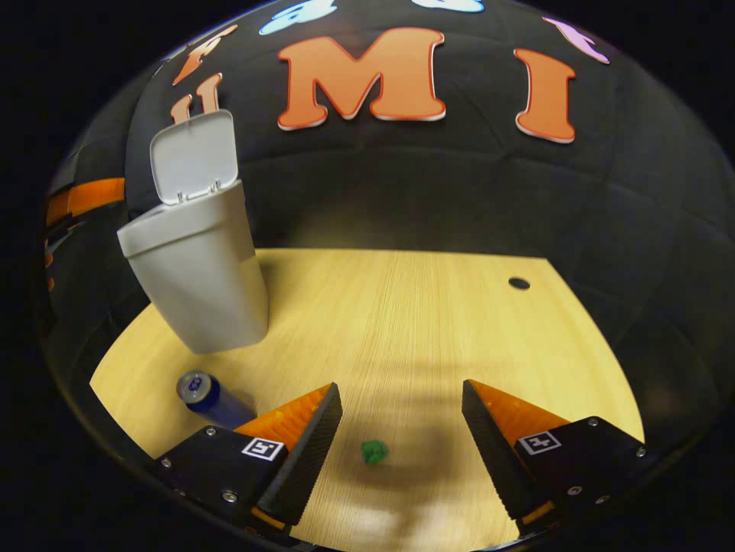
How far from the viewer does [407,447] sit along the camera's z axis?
18.9 centimetres

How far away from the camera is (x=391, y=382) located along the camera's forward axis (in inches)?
10.31

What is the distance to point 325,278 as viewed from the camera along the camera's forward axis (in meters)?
0.484

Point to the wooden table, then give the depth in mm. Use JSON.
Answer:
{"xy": [437, 322], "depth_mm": 352}

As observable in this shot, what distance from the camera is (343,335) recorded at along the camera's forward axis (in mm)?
337

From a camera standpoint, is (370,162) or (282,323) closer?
(282,323)

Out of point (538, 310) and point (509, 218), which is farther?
point (509, 218)

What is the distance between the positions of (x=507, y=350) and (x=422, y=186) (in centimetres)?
40.7

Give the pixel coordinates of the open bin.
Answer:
(196, 261)

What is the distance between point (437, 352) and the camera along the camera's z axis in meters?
0.298

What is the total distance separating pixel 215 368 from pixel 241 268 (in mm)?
171

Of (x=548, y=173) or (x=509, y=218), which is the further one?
(x=509, y=218)

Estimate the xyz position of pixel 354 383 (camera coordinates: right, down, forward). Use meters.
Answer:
(-0.018, 0.142, 0.264)

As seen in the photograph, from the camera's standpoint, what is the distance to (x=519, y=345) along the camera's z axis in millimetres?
296

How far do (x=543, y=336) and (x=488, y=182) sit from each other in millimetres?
370

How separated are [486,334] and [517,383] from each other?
0.325 feet

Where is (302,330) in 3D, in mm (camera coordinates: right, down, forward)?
(-97, 91, 348)

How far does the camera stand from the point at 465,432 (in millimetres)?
196

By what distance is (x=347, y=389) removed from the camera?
25.7 cm
